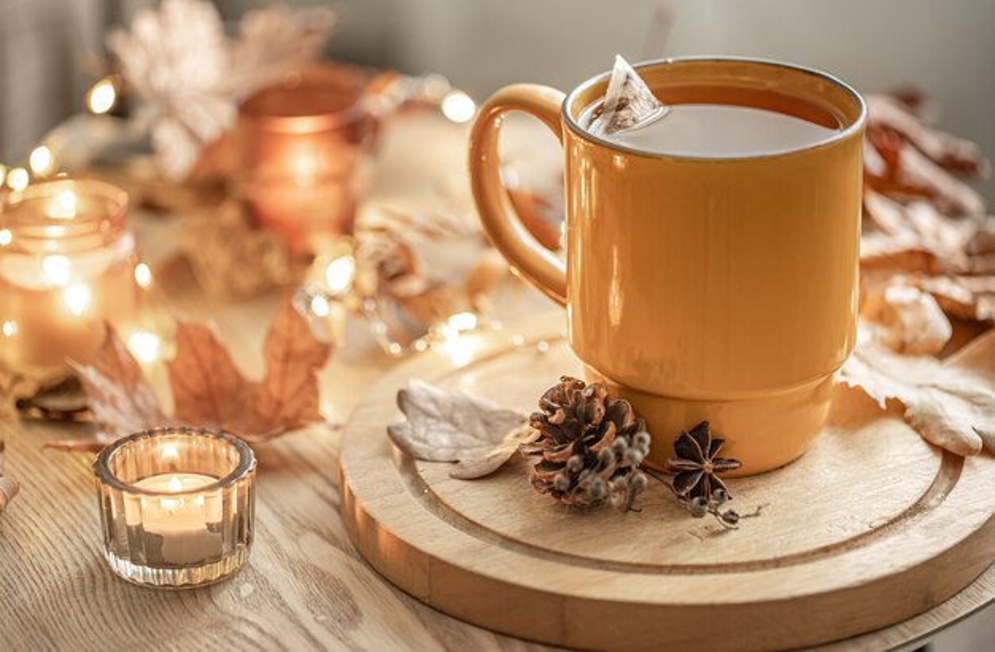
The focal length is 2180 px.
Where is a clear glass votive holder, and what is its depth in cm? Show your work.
Pixel: (177, 506)
Edge pixels: (127, 579), (224, 433)
Apparent size = √((224 - 127)² + (579 - 433)²) = 175 px
Real size ≈ 5.7 cm
Distance from the camera = focal length × real size / apparent size = 2180 × 5.7 / 175 = 71.0 cm
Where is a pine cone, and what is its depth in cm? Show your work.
Pixel: (588, 446)
Edge pixels: (557, 385), (623, 511)
Apparent size = √((623 - 557)² + (511 - 385)²) = 142 px
Real size ≈ 4.6 cm
Distance from the camera = focal length × real size / apparent size = 2180 × 4.6 / 142 = 70.6 cm
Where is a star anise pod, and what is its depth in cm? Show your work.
Pixel: (700, 465)
Edge pixels: (696, 425), (704, 503)
Apparent size = √((704 - 696)² + (503 - 425)²) = 78 px
Real size ≈ 2.6 cm
Distance from the camera = focal length × real size / apparent size = 2180 × 2.6 / 78 = 72.7 cm
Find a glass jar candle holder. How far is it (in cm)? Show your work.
Pixel: (305, 153)
Edge pixels: (291, 244), (321, 64)
Apparent size = √((321 - 291)² + (244 - 64)²) = 182 px
Real size ≈ 8.1 cm
Distance from the camera = focal length × real size / apparent size = 2180 × 8.1 / 182 = 97.0 cm
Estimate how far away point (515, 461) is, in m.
0.746
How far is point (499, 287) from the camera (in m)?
0.939
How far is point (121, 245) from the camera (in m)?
0.847
